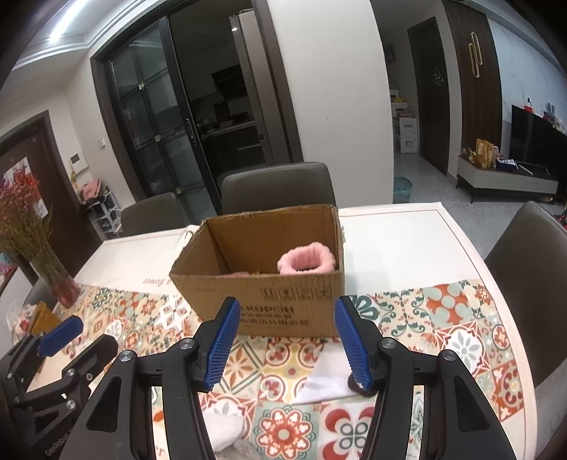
Of the pair the table near (407, 243) and the cardboard box near (262, 301), the one farther out is the table.
The distance from the camera to pixel (246, 167) is 10.9 ft.
The distance from the camera to pixel (407, 143) comes out to 9.0 ft.
The distance from the camera to pixel (359, 155) is 4.0 ft.
Pixel (193, 136) is at a depth of 4.4 ft.
From where the picture was taken, pixel (321, 281) is about 0.7 ft away.
